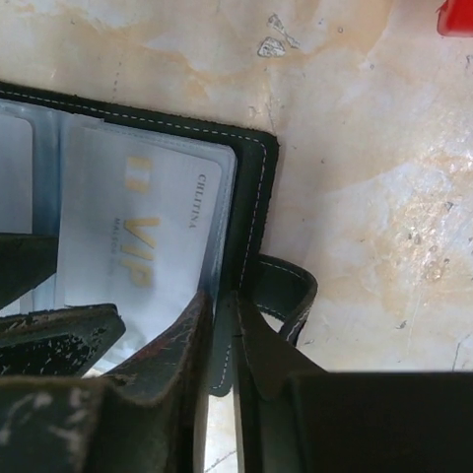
| the thin silver rectangular credit card at x=139, y=186 side relative to gripper (left/right) | Left. |
